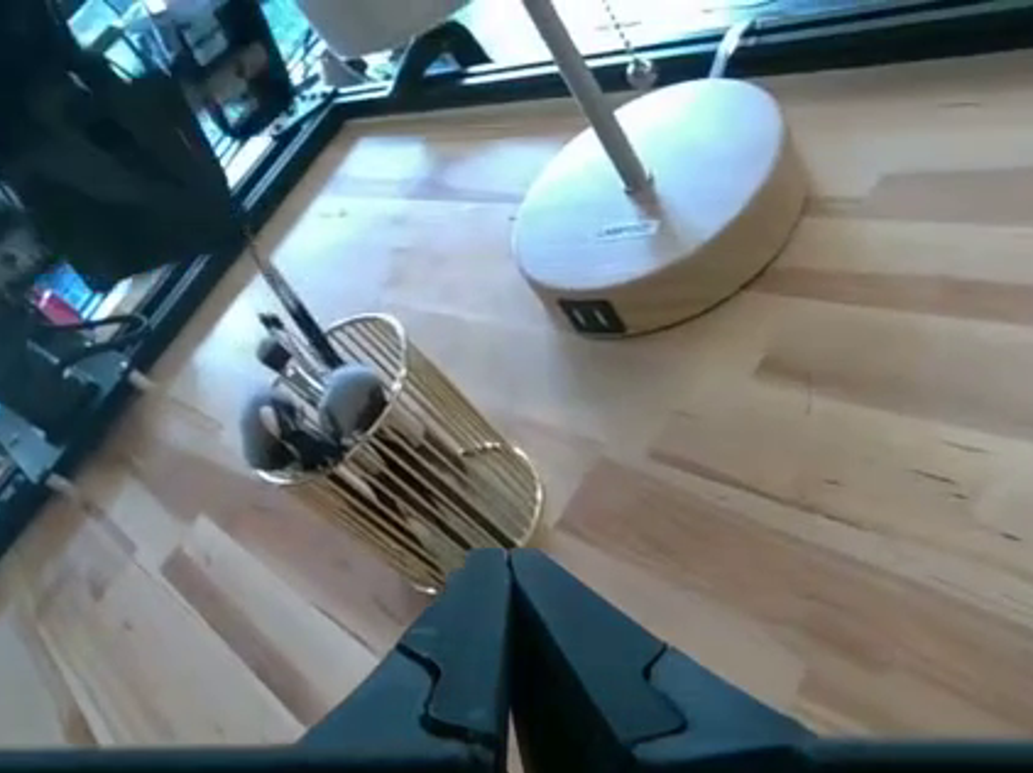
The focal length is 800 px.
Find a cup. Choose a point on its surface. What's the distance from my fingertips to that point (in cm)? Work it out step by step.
Where the fingertips would meet: pixel (518, 576), depth ≈ 10.9 cm
Cup: pixel (414, 478), depth ≈ 30.2 cm
Forward = object depth - fingertip depth = 30.2 - 10.9 = 19.3 cm
Right of the fingertips ≈ -2.0 cm
Down from the fingertips ≈ -0.4 cm
Total distance = sqrt(forward^2 + right^2 + down^2) = sqrt(19.3^2 + (-2.0)^2 + (-0.4)^2) = 19.4 cm
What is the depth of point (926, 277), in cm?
30.6
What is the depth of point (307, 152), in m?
0.737
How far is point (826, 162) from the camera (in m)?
0.369
